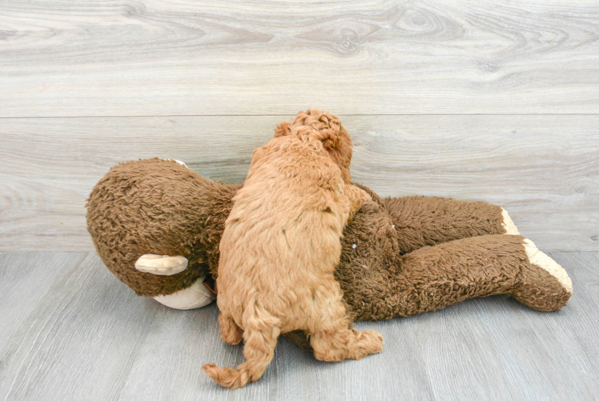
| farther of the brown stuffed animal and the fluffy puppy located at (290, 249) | the brown stuffed animal |
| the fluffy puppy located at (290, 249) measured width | 14.1 cm |
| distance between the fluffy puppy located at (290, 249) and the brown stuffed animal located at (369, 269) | 14.8 cm |
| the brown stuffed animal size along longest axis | 64.5 cm |
